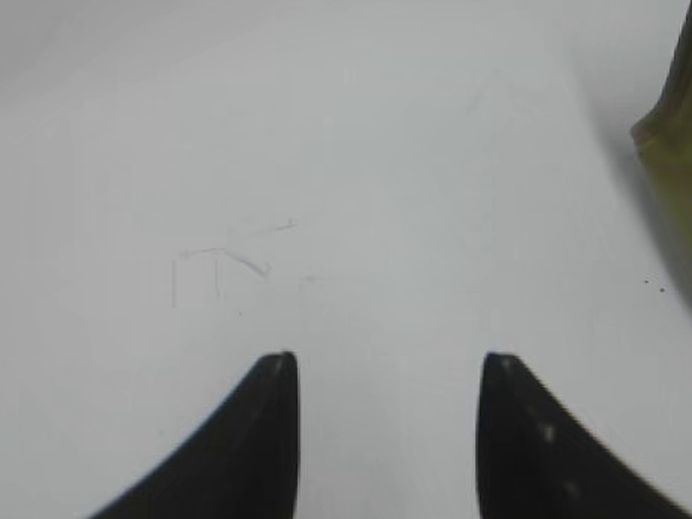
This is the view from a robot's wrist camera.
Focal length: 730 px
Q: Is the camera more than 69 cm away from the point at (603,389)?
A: No.
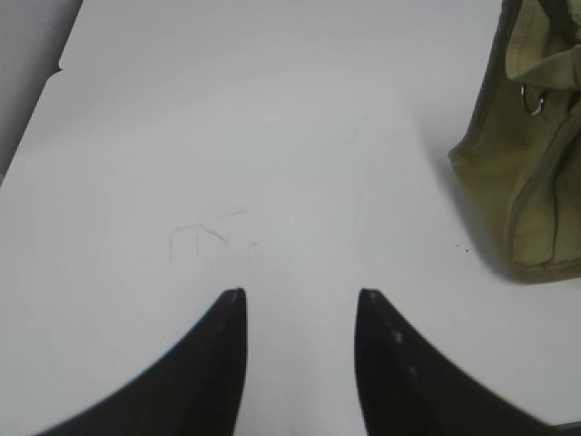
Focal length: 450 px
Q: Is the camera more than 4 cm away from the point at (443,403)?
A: Yes.
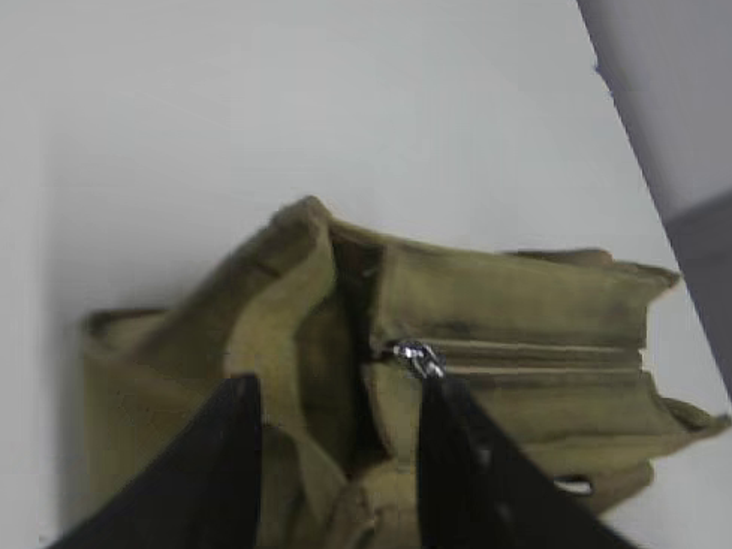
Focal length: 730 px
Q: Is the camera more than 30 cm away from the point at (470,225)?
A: Yes.
